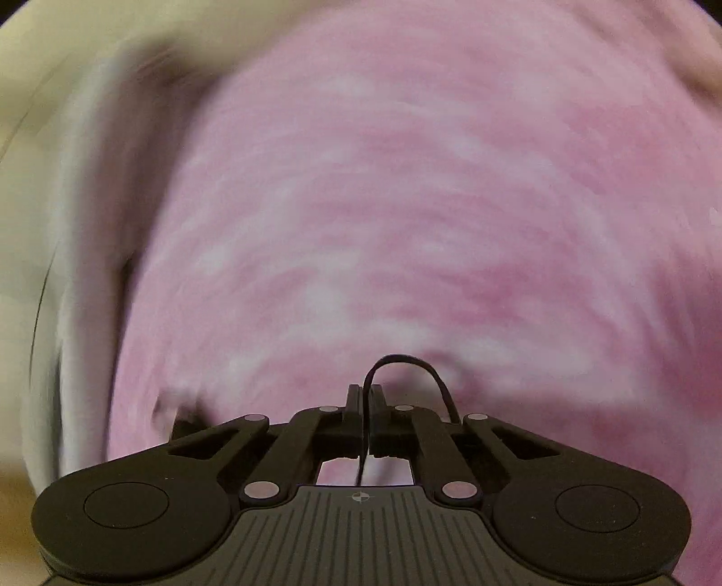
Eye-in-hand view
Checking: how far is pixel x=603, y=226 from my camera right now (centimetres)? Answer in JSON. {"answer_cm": 11.9}
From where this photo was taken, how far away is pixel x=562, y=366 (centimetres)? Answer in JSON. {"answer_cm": 12.2}
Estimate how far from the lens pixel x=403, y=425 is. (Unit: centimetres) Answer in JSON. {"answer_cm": 9.3}
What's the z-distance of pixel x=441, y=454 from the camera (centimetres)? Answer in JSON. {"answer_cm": 7.0}
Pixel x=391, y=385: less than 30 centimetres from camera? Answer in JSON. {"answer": true}
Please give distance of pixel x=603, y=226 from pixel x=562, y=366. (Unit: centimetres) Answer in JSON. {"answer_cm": 6.6}
